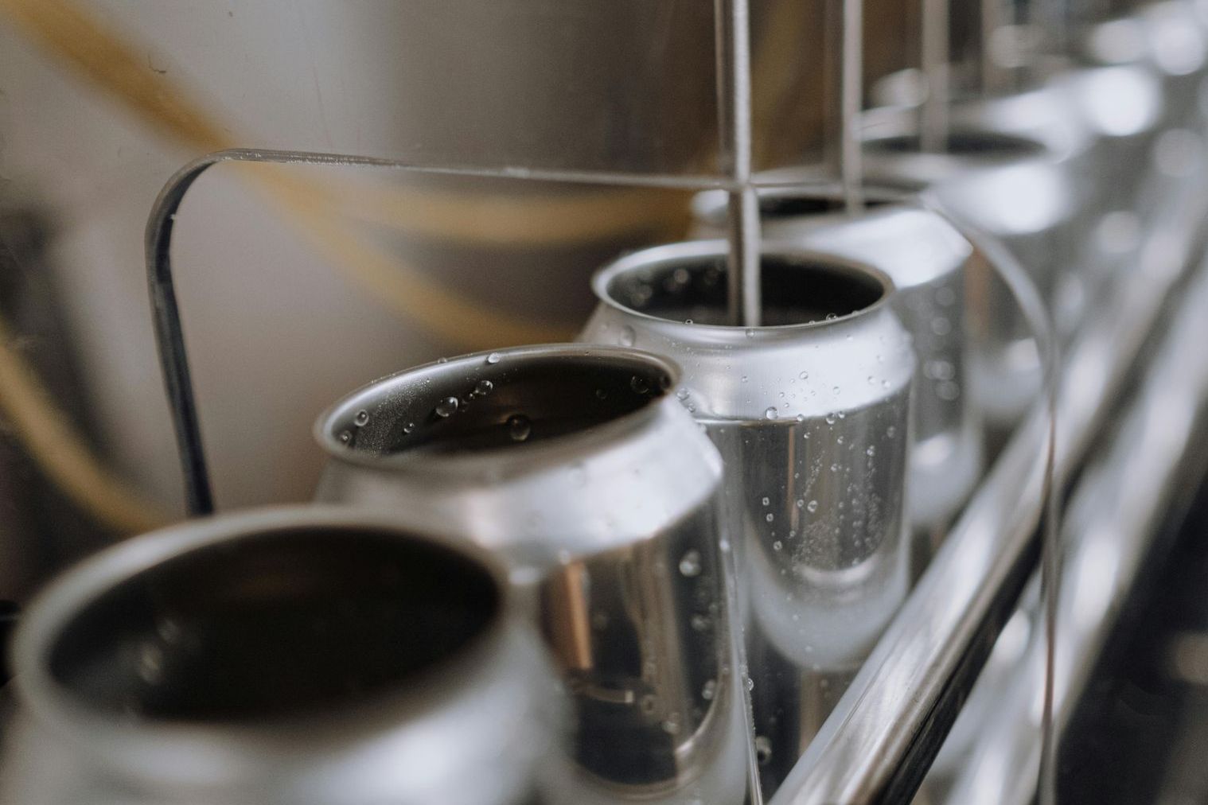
Q1. Let me know the depth of the aluminum can seen at <790, 457>. Answer in cm. Roughly is fine. Leave out the unit.
A1. 32

Q2. What's the z-distance of the empty aluminum can seen at <923, 316> from the camera? Answer in cm. Roughly is fine. Leave out the unit.
A2. 41

Q3. How long is the silver can lip seen at <251, 730> from one end to the other? Answer in cm. Roughly is fine. Leave out the unit.
A3. 6

Q4. How long is it, the can opening seen at <274, 625>? Answer in cm. Roughly is fine. Leave out the unit.
A4. 6

Q5. What's the distance between the silver can lip seen at <251, 730> and the can opening seen at <274, 625>? Answer in cm. Roughly is fine. Leave out the unit.
A5. 4

